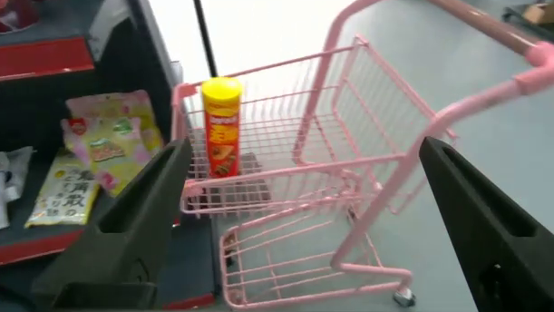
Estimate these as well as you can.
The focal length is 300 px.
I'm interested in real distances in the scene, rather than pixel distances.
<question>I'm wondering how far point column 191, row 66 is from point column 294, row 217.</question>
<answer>48.7 in</answer>
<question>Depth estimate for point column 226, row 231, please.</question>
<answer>46.9 in</answer>
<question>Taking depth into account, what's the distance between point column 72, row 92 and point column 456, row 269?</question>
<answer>53.6 in</answer>
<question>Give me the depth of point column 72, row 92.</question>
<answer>29.7 in</answer>
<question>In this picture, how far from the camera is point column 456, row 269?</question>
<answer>43.3 in</answer>
